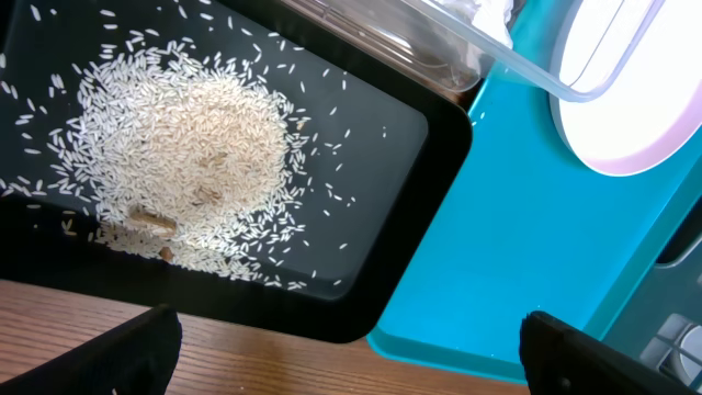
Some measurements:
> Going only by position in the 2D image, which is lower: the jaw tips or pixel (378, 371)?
Pixel (378, 371).
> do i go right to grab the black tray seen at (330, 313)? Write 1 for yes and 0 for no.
0
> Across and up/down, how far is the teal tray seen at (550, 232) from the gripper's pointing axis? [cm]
Right by 19.1 cm and down by 10.8 cm.
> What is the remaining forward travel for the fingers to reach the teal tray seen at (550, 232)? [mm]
~223 mm.
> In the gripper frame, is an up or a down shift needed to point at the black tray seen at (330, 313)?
Down.
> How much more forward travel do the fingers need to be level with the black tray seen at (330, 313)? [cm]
~14.6 cm.
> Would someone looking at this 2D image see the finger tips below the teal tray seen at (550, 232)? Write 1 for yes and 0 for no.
1.
